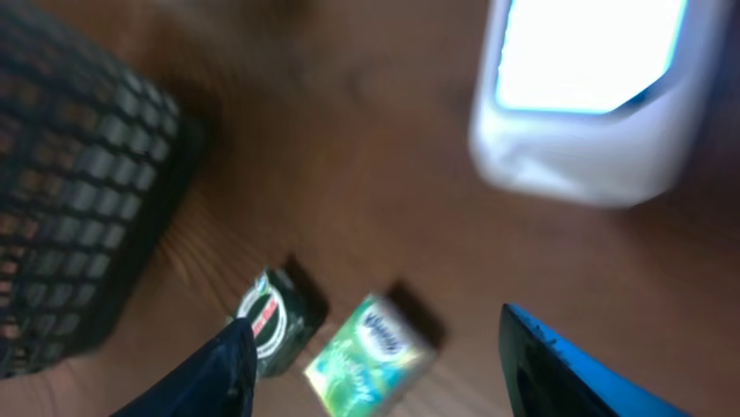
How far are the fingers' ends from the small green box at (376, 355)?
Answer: 14.6 centimeters
